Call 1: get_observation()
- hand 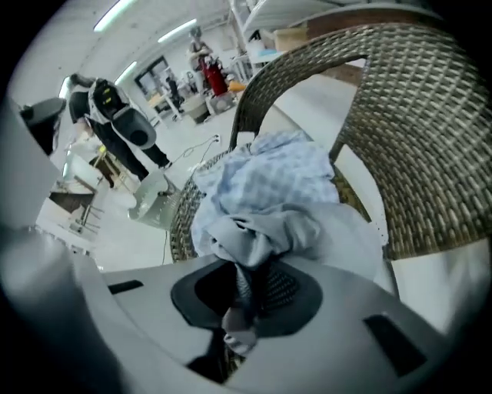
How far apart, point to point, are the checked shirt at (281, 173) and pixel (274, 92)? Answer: 22.2 cm
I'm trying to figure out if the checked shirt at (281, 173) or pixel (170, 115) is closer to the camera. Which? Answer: the checked shirt at (281, 173)
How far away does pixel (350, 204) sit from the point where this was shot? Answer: 18.9 cm
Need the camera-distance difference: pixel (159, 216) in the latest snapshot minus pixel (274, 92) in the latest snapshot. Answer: 28.6 cm
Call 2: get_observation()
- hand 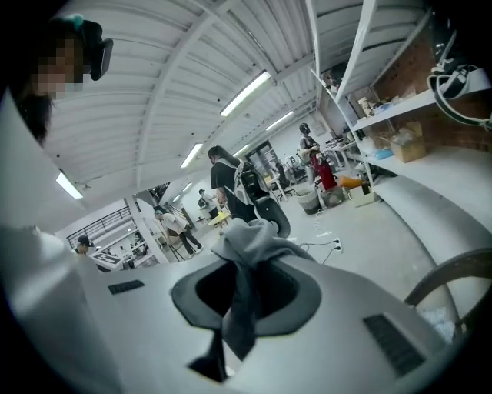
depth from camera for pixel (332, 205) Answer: 170.5 cm
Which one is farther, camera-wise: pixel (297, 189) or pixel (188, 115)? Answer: pixel (297, 189)
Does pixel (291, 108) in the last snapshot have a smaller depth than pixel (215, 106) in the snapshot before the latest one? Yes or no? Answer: no
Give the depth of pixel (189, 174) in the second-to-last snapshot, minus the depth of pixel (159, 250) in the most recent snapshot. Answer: -185.4 cm
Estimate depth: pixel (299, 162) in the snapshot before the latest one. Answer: 20.0 cm
